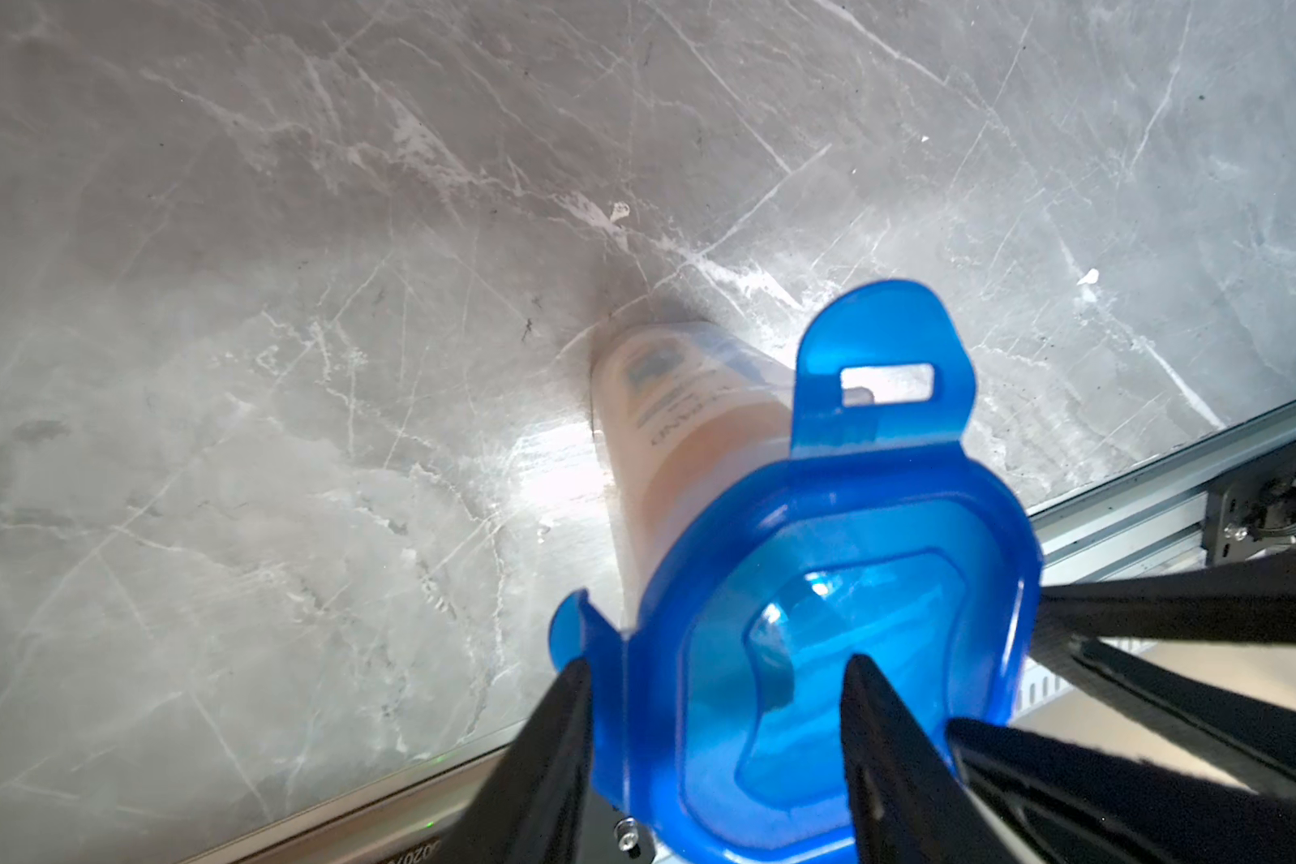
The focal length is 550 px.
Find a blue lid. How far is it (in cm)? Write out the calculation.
Pixel: (871, 546)
Opposite edges: (641, 821), (966, 456)
Apparent size = √((966 - 641)² + (821 - 456)²) = 489 px
Real size ≈ 8.0 cm
Distance from the camera = focal length × real size / apparent size = 550 × 8.0 / 489 = 9.0 cm
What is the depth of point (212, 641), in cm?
20.0
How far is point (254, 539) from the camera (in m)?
0.20
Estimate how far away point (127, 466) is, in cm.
17.8
